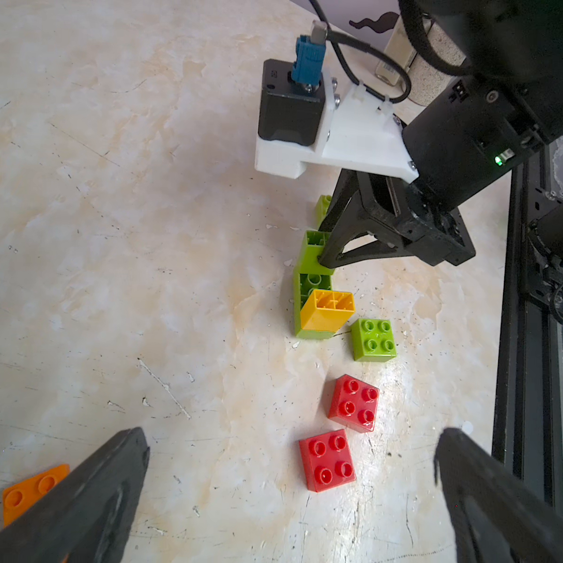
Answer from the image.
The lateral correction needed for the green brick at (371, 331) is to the right.
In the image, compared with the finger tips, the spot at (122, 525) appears lower.
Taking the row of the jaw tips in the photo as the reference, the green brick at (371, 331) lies above it.
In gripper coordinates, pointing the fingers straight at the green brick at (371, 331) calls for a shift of 7.5 cm right and 8.3 cm down.
